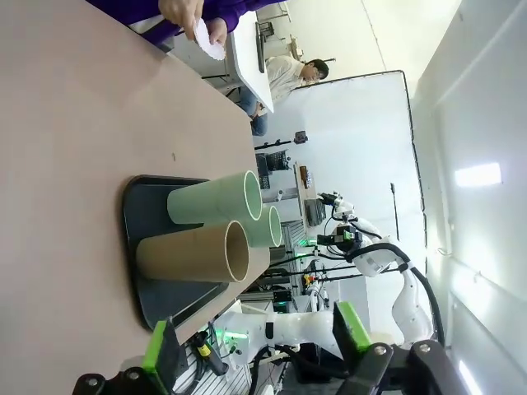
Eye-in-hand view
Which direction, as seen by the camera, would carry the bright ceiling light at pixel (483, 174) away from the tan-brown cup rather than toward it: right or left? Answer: Right
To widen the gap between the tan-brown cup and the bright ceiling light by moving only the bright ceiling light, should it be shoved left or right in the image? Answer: Right
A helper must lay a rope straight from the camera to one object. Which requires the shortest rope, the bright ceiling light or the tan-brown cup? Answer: The tan-brown cup
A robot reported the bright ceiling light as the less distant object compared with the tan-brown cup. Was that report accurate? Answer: No
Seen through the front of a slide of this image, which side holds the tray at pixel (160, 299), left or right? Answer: Left
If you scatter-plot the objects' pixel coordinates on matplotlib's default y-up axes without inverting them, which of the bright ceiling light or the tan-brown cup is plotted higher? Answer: The tan-brown cup
